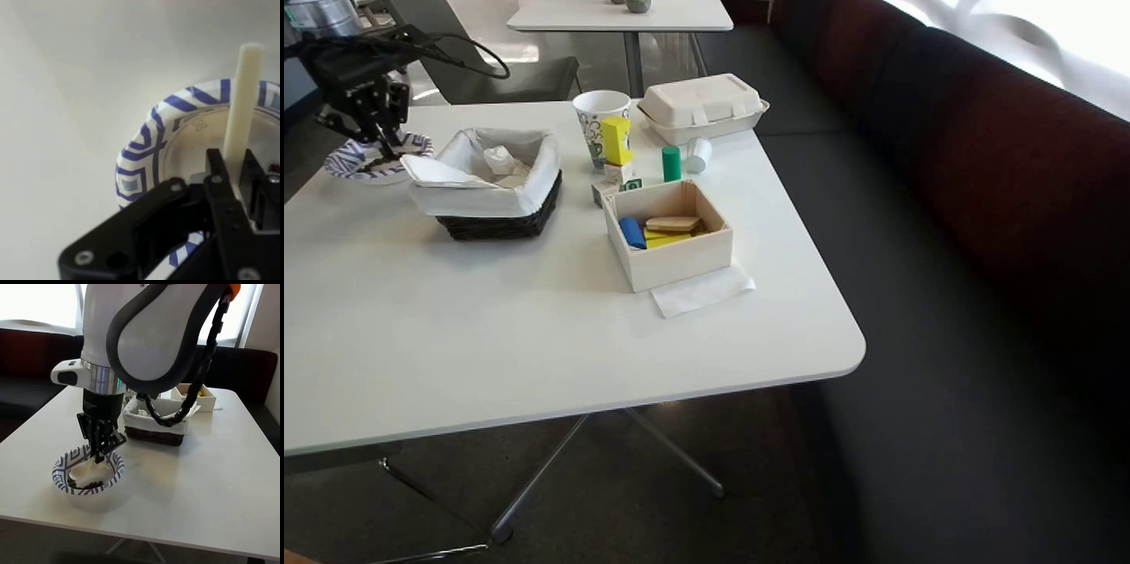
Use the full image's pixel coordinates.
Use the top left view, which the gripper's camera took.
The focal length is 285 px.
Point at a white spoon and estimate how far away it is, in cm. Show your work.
Location: (244, 89)
Edges: (233, 174), (251, 43)
Size in the image = √((251 - 233)² + (174 - 43)²) = 132 px
Actual size ≈ 6.9 cm
Distance from the camera = focal length · actual size / size in the image = 285 · 6.9 / 132 = 14.9 cm
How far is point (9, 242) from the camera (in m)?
0.273
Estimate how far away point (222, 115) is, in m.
0.179
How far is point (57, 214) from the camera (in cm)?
25.1
